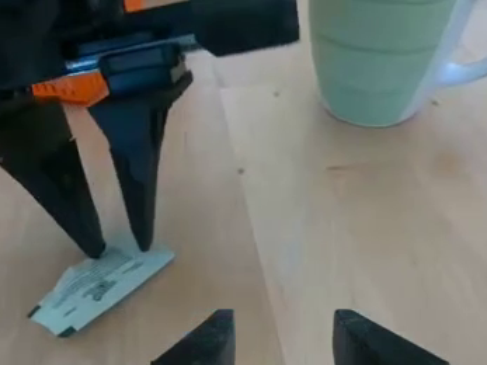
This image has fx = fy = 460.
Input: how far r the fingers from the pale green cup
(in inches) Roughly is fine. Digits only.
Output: 7
